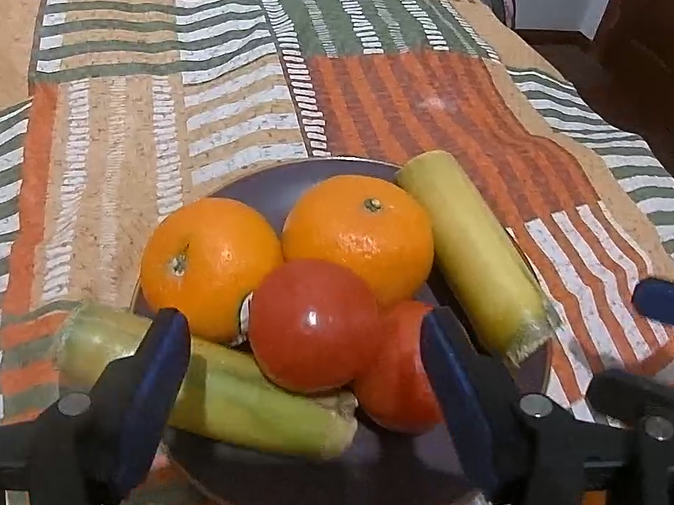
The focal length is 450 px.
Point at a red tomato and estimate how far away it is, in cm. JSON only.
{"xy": [312, 311], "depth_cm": 13.8}
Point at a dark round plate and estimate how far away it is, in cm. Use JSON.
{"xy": [388, 483], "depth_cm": 15.3}
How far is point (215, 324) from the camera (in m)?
0.165
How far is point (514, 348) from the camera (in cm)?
16.3
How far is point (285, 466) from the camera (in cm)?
15.8
